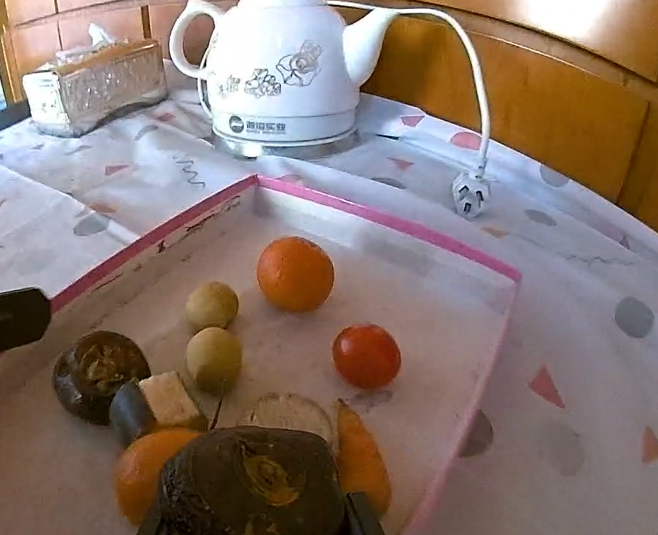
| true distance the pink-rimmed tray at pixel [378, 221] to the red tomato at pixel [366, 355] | 0.11 metres |
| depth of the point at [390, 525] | 0.15 metres |
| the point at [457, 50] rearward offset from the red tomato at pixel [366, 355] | 0.25 metres |
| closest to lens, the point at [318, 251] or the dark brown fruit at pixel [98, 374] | The dark brown fruit at pixel [98, 374] |
